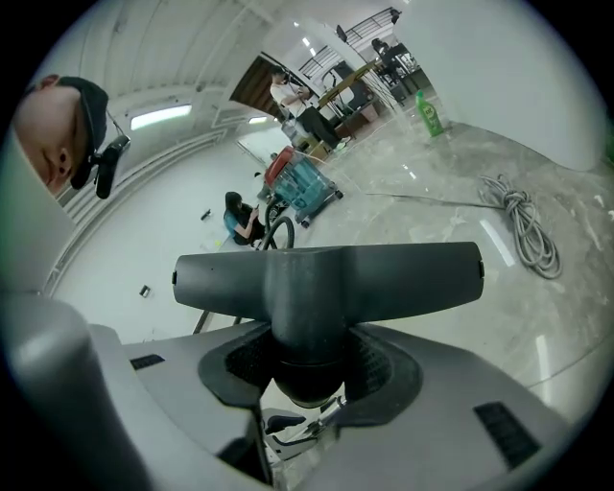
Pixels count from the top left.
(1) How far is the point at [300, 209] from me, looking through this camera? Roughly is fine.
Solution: 92 cm
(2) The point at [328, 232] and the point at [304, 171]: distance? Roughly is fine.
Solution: 41 cm
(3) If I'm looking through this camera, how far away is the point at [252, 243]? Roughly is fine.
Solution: 184 cm
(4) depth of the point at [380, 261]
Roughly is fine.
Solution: 8 cm
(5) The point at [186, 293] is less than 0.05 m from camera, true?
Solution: no
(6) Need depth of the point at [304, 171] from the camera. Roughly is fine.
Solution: 80 cm
